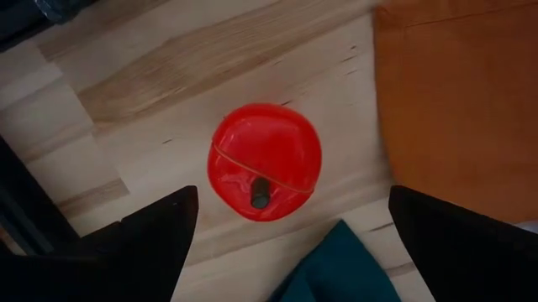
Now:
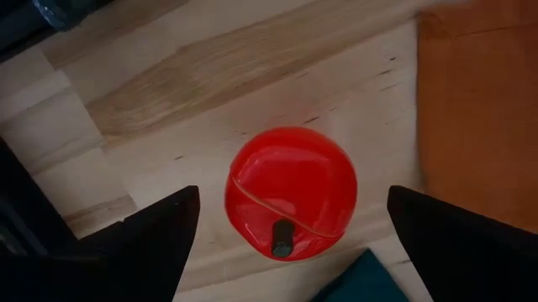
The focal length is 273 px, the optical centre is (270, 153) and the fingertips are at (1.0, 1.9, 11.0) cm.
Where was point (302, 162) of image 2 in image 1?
[275, 129]
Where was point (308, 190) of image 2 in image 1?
[281, 152]
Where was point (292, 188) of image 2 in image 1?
[267, 151]
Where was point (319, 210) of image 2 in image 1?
[291, 170]
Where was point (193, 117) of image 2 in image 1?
[180, 103]
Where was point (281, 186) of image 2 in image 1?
[257, 150]
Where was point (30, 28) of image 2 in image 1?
[30, 20]
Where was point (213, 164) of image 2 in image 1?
[199, 146]
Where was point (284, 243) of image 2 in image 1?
[261, 195]
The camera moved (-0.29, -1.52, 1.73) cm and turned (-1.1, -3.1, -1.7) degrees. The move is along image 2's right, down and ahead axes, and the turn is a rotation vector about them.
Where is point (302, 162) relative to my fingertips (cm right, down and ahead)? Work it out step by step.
In image 1: (275, 129)
Lens distortion: small
With the camera's turn undone = (275, 129) rotated by (1.1, 3.1, 1.7) degrees = (291, 124)
Disparity in y = 124 - 162 = -38 px
Pixels from centre = 124 - 153 = -29 px
Depth = (focal length * move down - pixels from centre * move ahead) / disparity = (273 * (-1.52) - (-29) * 1.73) / (-38) = (-414.96 - (-50.17)) / (-38) = -364.79 / (-38) = 9.6 cm
Right of the camera = (x - centre x) * depth / focal length = (302 - 270) * 9.6 / 273 = 1.1 cm
Down from the camera = (y - centre y) * depth / focal length = (162 - 153) * 9.6 / 273 = 0.3 cm
Offset = (right, down, depth) - fingertips = (1.1, 0.3, 9.6) - (1.0, 1.9, 11.0) = (0.1, -1.6, -1.4) cm
Would the fingertips close on that exact spot? no
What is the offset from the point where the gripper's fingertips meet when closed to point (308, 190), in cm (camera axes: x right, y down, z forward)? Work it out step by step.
In image 1: (281, 152)
Lens distortion: small
With the camera's turn undone = (281, 152) rotated by (1.1, 3.1, 1.7) degrees = (296, 147)
Disparity in y = 147 - 190 = -43 px
Pixels from centre = 147 - 153 = -6 px
Depth = (focal length * move down - pixels from centre * move ahead) / disparity = (273 * (-1.52) - (-6) * 1.73) / (-43) = (-414.96 - (-10.38)) / (-43) = -404.58 / (-43) = 9.4 cm
Right of the camera = (x - centre x) * depth / focal length = (308 - 270) * 9.4 / 273 = 1.3 cm
Down from the camera = (y - centre y) * depth / focal length = (190 - 153) * 9.4 / 273 = 1.3 cm
Offset = (right, down, depth) - fingertips = (1.3, 1.3, 9.4) - (1.0, 1.9, 11.0) = (0.3, -0.6, -1.6) cm
Would the fingertips close on that exact spot? maybe
